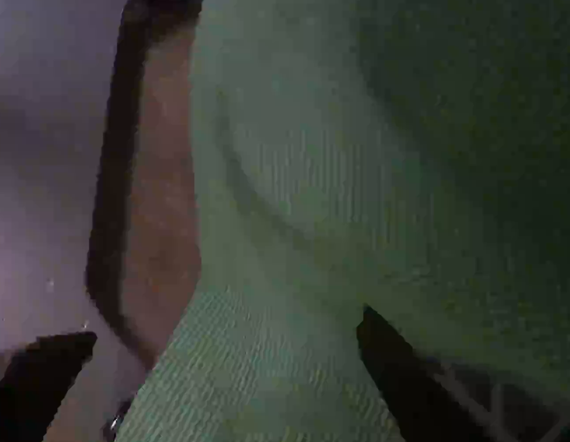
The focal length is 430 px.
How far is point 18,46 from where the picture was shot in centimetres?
46.4

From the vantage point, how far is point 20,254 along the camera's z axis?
16.32 inches

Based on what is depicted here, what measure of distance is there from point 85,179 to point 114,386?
9.41 inches

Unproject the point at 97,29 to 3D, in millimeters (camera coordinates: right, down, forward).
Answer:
(-240, -254, 519)

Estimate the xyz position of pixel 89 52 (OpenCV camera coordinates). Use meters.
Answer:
(-0.245, -0.218, 0.507)

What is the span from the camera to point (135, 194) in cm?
58.9

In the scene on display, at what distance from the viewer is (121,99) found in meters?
0.60

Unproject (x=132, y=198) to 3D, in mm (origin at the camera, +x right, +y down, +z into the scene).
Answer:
(-214, -33, 585)

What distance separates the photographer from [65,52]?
492mm

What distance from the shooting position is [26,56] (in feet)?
1.53

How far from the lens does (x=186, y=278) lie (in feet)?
1.95

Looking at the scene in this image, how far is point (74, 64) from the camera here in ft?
1.62

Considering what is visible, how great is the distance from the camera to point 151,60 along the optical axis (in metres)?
0.64
